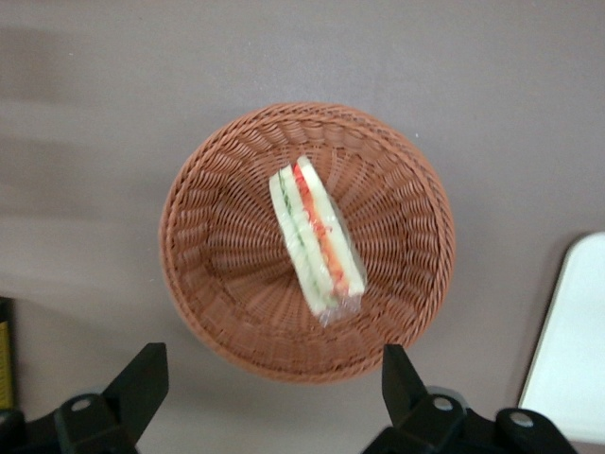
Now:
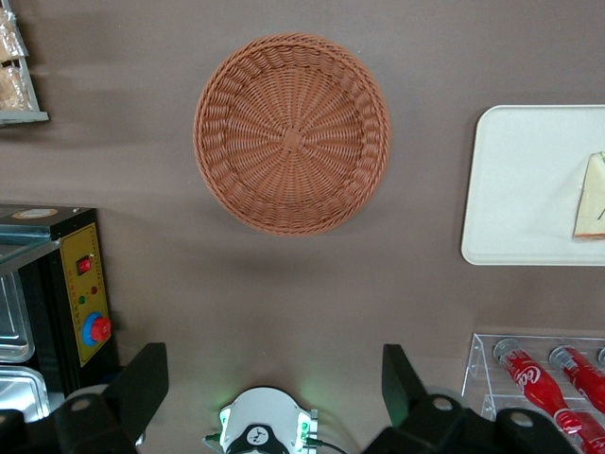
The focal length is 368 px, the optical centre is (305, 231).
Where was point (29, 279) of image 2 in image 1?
out of view
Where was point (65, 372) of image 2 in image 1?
out of view
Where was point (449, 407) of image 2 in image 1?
on the gripper
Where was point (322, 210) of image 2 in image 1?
[336, 348]
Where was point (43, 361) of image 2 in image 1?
out of view
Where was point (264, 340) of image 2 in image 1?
out of view
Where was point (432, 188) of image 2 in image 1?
[491, 328]
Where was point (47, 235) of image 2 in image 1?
out of view
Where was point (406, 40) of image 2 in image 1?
[487, 127]
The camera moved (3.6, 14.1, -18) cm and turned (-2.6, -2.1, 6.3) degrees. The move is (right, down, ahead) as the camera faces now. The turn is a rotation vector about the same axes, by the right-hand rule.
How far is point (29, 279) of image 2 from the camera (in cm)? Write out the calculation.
Match in image 1: out of view, so can't triangulate
Estimated depth ≈ 53.7 cm
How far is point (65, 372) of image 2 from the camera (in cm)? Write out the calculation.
Match in image 1: out of view, so can't triangulate
Estimated depth ≈ 58.9 cm
